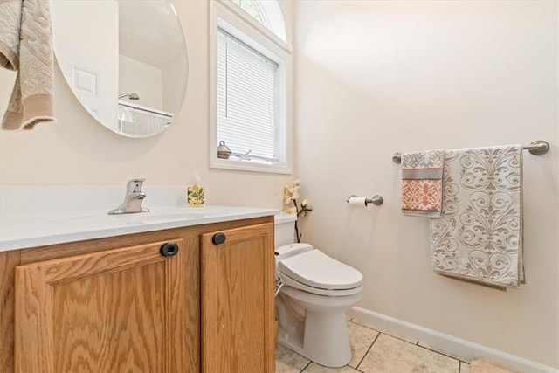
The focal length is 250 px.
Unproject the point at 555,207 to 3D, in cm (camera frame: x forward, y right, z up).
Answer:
(110, 123, -9)

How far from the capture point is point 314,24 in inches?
75.1

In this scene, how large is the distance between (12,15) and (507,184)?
1.77 metres

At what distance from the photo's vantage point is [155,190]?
3.73 feet

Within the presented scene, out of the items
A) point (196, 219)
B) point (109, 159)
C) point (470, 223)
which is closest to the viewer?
point (196, 219)

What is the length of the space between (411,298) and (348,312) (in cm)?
44

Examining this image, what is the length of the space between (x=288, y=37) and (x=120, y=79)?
55.3 inches

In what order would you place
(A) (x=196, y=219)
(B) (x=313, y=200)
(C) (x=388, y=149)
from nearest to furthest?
(A) (x=196, y=219)
(C) (x=388, y=149)
(B) (x=313, y=200)

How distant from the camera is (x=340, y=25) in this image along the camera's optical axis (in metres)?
1.76

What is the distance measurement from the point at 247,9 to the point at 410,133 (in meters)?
1.52

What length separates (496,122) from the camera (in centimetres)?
122

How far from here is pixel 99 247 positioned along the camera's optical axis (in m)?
0.54

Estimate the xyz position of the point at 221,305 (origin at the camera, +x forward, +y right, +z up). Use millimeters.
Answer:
(760, -180, -367)

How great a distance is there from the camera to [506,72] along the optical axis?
47.3 inches

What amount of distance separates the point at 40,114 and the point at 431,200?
1547 mm

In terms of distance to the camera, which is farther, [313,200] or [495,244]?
[313,200]

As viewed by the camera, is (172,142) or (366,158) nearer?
(172,142)

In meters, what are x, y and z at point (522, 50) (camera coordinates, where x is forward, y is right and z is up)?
(1.17, 1.15, 0.65)

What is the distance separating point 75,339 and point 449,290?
5.32 feet

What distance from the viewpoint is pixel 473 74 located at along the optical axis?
1.28m

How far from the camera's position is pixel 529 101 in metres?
1.15

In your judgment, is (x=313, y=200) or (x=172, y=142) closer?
(x=172, y=142)

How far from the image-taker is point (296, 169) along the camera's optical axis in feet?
6.55
